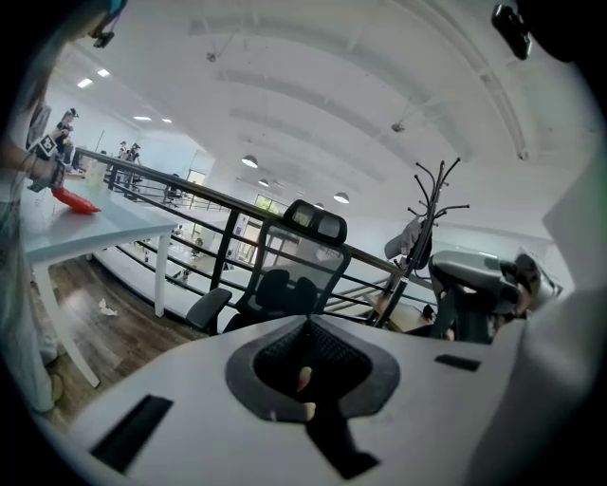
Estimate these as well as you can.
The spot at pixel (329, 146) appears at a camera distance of 3.70 meters.
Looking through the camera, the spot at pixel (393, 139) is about 2.50 meters away.
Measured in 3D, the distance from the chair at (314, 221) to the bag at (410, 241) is 0.54 meters.
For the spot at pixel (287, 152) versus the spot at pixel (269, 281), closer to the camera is the spot at pixel (269, 281).
